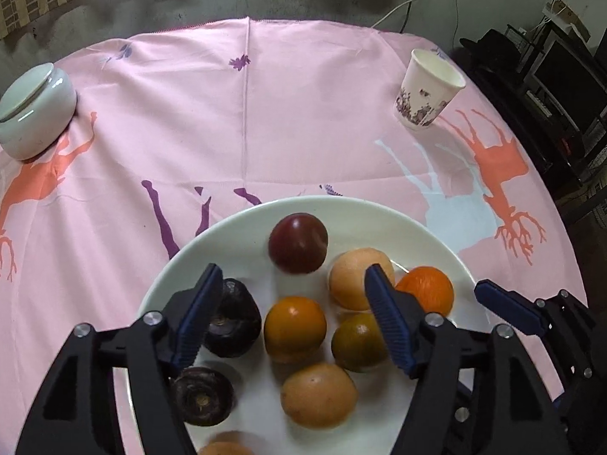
In photo terms, if a rope tied to the paper cup at (429, 89) is pulled rightwards, does the paper cup at (429, 89) move toward the centre or away from the centre?
A. away from the centre
B. toward the centre
A. away from the centre
Rebuilding this photo as paper cutout layers, should the paper cup at (429, 89) be placed behind the orange at (427, 291)?
A. no
B. yes
B. yes
If the photo is rotated 180 degrees, on which side of the dark red plum at (298, 243) does the paper cup at (429, 89) appear, right or left?
A. right
B. left
B. left
Say someone nudges the orange at (427, 291) straight toward the middle of the picture. Would it slide left or right?
A. left
B. right
A. left
In pixel coordinates where y counts downward from the top row, which of the orange at (427, 291) or the paper cup at (429, 89) has the larger y value?
A. the orange
B. the paper cup
A. the orange
To get the orange at (427, 291) out of the picture by the shortest sideways route, do I slide it left or right?
A. left
B. right
B. right
